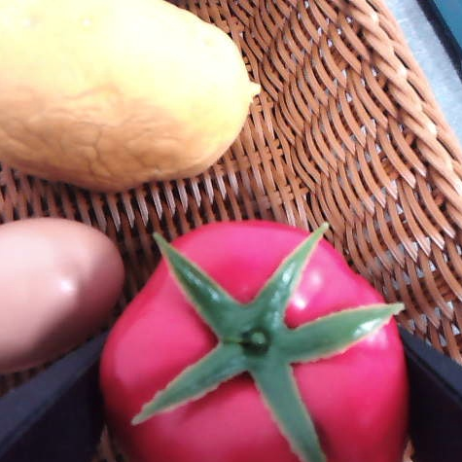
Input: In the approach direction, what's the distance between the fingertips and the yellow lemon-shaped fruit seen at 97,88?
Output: 26 millimeters
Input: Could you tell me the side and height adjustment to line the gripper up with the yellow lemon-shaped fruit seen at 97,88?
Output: 45 millimeters to the left; 66 millimeters up
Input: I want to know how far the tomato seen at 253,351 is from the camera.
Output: 85 millimeters
